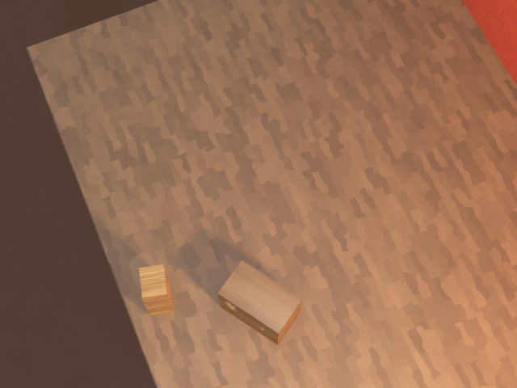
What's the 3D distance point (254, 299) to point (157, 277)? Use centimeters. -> 13.3
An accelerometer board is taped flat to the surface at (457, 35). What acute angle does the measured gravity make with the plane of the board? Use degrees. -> 90
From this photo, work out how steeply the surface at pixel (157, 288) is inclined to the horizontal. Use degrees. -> 0
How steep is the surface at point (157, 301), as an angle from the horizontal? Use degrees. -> 90
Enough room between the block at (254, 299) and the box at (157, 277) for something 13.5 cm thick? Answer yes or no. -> No.
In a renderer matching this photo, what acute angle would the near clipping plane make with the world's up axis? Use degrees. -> 67
